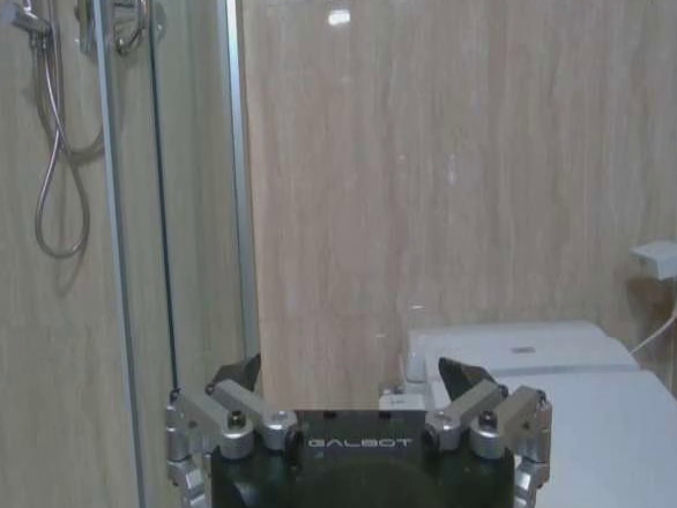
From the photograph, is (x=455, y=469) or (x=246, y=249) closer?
(x=455, y=469)

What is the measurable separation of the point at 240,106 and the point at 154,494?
2.174 ft

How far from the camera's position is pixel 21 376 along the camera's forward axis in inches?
39.60

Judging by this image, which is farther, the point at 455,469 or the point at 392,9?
the point at 392,9

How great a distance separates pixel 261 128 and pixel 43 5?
1.855 feet

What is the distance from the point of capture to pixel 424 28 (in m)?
0.927

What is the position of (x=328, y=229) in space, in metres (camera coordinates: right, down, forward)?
(-0.028, -0.048, 0.963)

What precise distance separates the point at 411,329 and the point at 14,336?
1064mm

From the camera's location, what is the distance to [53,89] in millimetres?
933

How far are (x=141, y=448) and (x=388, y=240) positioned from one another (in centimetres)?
63.7

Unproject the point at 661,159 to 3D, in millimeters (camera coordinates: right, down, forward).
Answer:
(779, -171, 900)

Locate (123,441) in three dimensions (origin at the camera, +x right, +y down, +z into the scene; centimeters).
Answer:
(-57.8, 37.7, 99.0)

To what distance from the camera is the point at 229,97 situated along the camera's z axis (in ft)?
2.974

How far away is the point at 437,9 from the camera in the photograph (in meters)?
0.922

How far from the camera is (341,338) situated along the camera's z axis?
0.962 m

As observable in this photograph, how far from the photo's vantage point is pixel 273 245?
3.174 ft

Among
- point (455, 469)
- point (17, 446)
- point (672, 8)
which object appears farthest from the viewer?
point (17, 446)

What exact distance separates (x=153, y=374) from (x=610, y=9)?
1152mm

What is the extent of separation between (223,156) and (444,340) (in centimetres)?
59.9

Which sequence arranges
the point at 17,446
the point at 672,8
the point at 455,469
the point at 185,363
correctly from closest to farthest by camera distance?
the point at 455,469, the point at 185,363, the point at 672,8, the point at 17,446

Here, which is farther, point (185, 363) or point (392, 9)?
point (392, 9)

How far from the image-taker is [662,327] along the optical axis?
90.3 centimetres

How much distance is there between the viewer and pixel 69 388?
1001 mm
